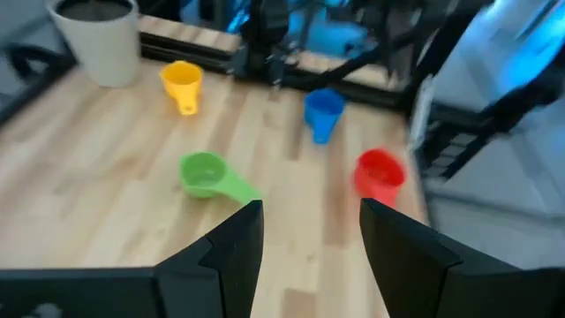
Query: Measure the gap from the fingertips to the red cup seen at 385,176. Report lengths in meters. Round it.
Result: The gap is 0.44 m.
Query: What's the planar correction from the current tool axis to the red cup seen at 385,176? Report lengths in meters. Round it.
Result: It's 0.17 m right and 0.14 m down in the gripper's frame.
